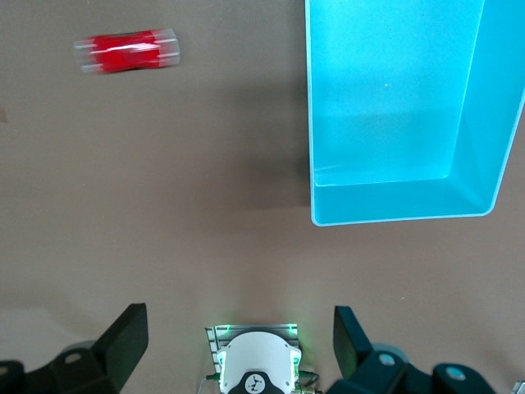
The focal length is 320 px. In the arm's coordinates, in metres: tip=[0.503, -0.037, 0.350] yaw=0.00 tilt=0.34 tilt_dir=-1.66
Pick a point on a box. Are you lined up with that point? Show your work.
Box: pixel (402, 201)
Where the gripper would land: (261, 134)
Offset right in the image ≈ 0.209 m
Offset up in the image ≈ -0.087 m
Image right, in the arm's axes = (cos(yaw), sin(yaw)) = (cos(0.00), sin(0.00)) = (1.000, 0.000)
Image up, in the arm's axes = (-sin(yaw), cos(yaw)) = (0.000, 1.000)
Move = offset right · image right + offset up · image up = 0.209 · (1.000, 0.000) + (-0.087) · (0.000, 1.000) = (0.209, -0.087) m
New position = tip + move = (0.503, -0.037) + (0.209, -0.087) = (0.712, -0.124) m
Length of the move = √(0.209² + (-0.087)²) = 0.226 m
Lined up (within 0.02 m)? 0.226 ≥ 0.02, so no
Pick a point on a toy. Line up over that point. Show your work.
Toy: pixel (125, 52)
Where the gripper would land: (261, 134)
Offset right in the image ≈ -0.185 m
Offset up in the image ≈ 0.116 m
Image right, in the arm's axes = (cos(yaw), sin(yaw)) = (cos(0.00), sin(0.00)) = (1.000, 0.000)
Image up, in the arm's axes = (-sin(yaw), cos(yaw)) = (0.000, 1.000)
Move = offset right · image right + offset up · image up = -0.185 · (1.000, 0.000) + 0.116 · (0.000, 1.000) = (-0.185, 0.116) m
New position = tip + move = (0.503, -0.037) + (-0.185, 0.116) = (0.318, 0.079) m
Length of the move = √((-0.185)² + 0.116²) = 0.218 m
Lined up to begin with (within 0.02 m)? 0.218 ≥ 0.02, so no
